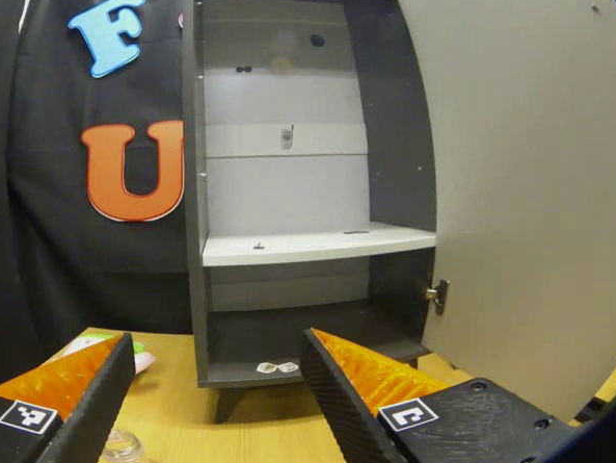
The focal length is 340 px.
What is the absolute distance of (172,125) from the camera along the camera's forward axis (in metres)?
0.742

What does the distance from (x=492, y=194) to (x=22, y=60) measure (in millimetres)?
1160

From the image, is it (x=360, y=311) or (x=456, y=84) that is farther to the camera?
(x=360, y=311)

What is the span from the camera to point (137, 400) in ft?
1.567

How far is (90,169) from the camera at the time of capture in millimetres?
707

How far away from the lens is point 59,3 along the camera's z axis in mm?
586

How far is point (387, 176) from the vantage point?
610 millimetres

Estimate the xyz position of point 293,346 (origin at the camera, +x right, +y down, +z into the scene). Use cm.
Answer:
(-1.4, 21.1, 50.8)

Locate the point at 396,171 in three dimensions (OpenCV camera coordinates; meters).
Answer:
(0.163, -0.116, 0.577)

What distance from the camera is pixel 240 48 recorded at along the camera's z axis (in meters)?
0.577

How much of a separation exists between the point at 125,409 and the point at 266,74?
774 mm

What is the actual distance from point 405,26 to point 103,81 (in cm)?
78.1

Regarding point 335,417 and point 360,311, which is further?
point 360,311

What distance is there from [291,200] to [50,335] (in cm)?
86.9

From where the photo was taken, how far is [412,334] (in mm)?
521

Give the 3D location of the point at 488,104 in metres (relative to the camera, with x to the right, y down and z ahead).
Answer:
(0.225, -0.153, 0.327)

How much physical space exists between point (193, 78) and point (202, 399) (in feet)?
1.931

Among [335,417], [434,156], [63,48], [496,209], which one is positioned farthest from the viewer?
[63,48]

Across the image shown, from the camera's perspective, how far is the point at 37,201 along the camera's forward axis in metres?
0.668

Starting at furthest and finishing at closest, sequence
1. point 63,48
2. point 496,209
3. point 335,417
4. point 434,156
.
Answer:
1. point 63,48
2. point 434,156
3. point 496,209
4. point 335,417

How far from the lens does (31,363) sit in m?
0.671

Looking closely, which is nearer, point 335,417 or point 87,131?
point 335,417

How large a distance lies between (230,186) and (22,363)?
866 mm
